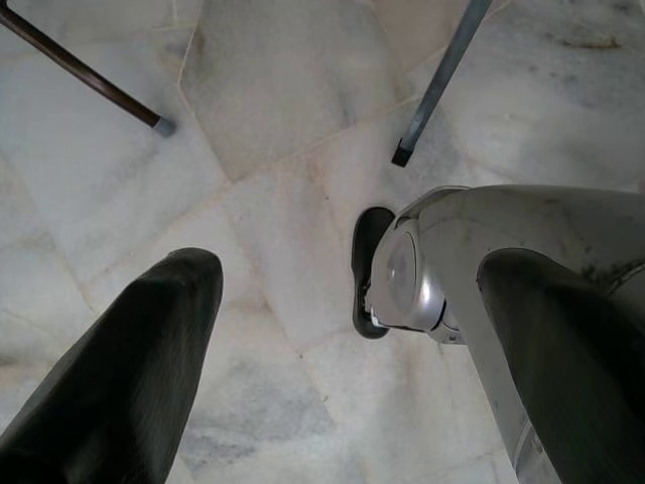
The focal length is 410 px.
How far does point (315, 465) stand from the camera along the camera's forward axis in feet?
2.06

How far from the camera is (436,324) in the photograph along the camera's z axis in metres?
0.27

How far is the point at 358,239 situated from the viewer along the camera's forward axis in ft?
1.93

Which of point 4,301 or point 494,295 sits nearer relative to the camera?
point 494,295

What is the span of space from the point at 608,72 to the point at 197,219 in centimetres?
62.7

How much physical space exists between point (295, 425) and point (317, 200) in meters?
0.34

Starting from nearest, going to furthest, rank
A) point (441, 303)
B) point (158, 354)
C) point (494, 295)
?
point (158, 354), point (494, 295), point (441, 303)

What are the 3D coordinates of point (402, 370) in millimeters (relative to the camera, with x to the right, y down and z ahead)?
(117, 193, 612)

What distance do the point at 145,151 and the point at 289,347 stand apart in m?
0.36

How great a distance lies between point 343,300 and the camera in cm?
60.4

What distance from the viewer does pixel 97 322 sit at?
2.57 inches

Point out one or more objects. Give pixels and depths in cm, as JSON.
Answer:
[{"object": "marble floor", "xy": [272, 91], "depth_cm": 57.9}]

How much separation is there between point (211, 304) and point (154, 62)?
597mm

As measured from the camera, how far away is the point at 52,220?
0.60 meters

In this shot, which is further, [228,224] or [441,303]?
[228,224]

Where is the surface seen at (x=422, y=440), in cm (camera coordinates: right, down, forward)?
(15.0, 30.3, 62.2)

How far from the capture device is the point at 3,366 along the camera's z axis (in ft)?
2.04

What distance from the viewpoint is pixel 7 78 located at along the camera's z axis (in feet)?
1.91
